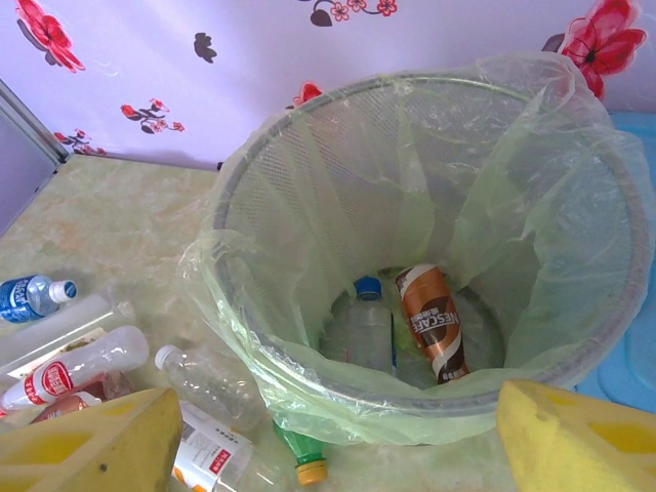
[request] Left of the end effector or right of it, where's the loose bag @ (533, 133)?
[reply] Right.
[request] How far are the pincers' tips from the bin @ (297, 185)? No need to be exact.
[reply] 27 cm.
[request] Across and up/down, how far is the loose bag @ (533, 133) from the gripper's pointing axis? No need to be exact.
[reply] 14 cm to the right, then 3 cm up.
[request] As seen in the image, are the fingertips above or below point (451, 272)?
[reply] Below.
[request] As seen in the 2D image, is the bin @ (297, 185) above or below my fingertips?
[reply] Above.
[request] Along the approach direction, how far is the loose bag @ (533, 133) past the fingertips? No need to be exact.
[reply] 22 cm.
